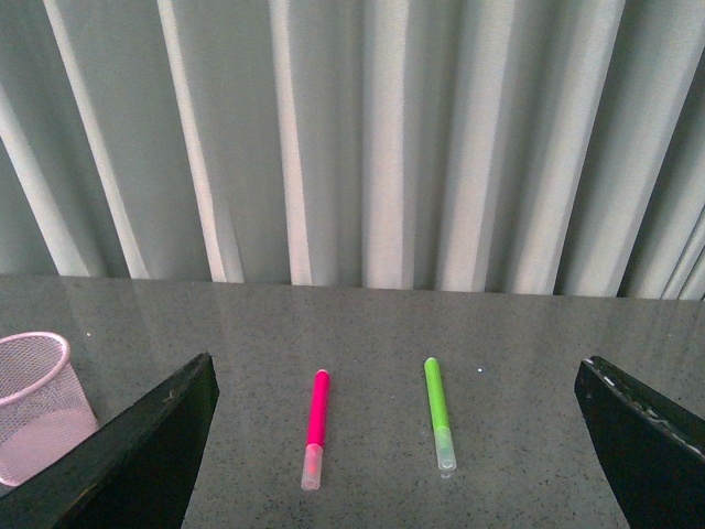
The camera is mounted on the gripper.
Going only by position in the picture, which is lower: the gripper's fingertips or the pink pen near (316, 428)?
The pink pen near (316, 428)
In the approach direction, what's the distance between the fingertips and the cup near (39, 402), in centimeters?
15.2 cm
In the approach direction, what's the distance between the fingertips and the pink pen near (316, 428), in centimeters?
20.1 cm
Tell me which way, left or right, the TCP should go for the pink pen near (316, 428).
Left
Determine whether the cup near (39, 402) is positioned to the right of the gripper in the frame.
No
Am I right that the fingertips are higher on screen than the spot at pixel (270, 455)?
Yes
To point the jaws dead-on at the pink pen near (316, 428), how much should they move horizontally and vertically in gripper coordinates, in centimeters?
4.2 cm to the left, 25.9 cm down
